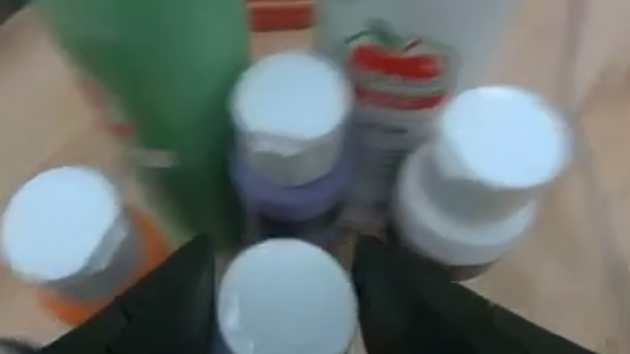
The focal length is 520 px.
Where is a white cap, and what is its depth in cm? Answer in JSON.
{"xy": [293, 94], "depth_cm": 12.2}
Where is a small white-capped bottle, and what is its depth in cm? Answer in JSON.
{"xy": [475, 177], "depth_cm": 10.9}
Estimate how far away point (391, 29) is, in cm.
11.5
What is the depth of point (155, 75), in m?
0.121
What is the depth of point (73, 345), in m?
0.061
